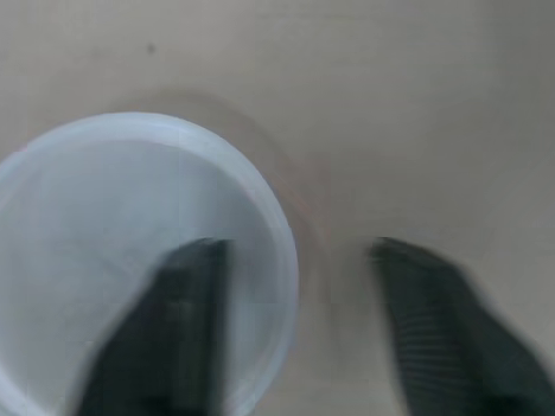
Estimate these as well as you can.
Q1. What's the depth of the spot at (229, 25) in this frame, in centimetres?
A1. 10.2cm

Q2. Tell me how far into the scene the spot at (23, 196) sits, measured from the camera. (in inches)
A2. 3.6in

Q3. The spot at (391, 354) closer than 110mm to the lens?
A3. Yes

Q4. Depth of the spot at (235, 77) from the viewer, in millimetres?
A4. 101mm

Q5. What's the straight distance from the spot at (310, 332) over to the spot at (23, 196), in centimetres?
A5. 6.5cm

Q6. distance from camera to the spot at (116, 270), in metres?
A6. 0.097m

